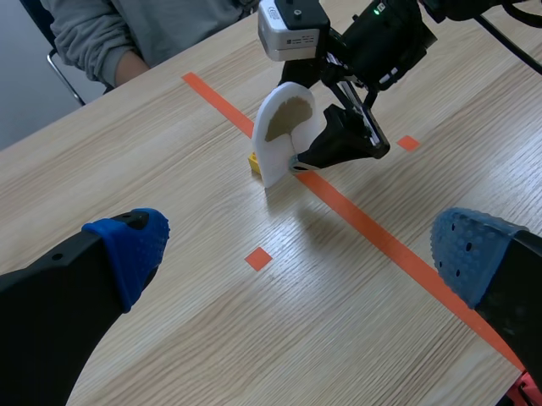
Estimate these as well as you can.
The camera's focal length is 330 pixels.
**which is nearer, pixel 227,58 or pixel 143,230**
pixel 143,230

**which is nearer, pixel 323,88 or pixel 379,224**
pixel 379,224

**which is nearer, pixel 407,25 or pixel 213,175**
pixel 407,25

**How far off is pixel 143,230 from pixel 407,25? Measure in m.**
~0.248 metres

